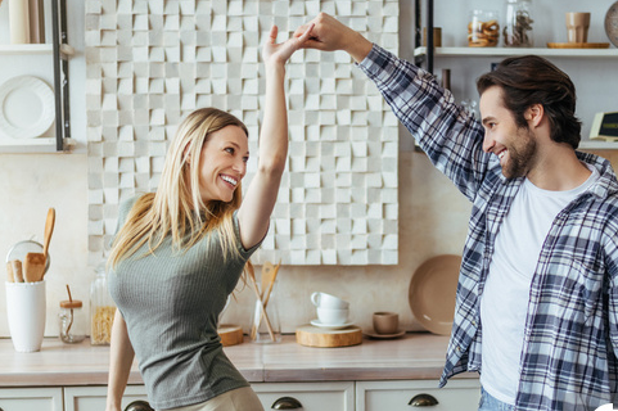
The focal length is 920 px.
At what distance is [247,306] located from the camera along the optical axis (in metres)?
3.41

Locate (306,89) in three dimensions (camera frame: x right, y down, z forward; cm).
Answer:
(-1, -41, 331)

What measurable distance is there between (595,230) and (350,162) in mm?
1507

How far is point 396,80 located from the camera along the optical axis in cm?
229

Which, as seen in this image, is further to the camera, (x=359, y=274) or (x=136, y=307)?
(x=359, y=274)

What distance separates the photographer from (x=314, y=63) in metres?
3.31

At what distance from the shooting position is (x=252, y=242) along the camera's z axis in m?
2.02

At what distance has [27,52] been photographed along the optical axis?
3.23 metres

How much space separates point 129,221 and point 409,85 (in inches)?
30.0

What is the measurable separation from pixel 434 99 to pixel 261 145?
1.73ft

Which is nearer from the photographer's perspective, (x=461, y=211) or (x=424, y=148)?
(x=424, y=148)

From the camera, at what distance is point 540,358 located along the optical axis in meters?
1.92

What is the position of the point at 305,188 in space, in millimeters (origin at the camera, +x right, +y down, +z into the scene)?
(-13, -62, 3325)

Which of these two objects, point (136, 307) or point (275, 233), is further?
point (275, 233)

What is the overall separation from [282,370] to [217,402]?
788 millimetres

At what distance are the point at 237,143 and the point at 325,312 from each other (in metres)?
1.19

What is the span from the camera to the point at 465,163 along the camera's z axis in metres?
2.29

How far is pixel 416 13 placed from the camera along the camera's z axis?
3304 millimetres

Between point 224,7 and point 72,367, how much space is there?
1338 mm

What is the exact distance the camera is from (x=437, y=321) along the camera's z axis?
3334mm

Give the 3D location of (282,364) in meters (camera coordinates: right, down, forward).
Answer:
(-0.09, 0.50, 2.90)
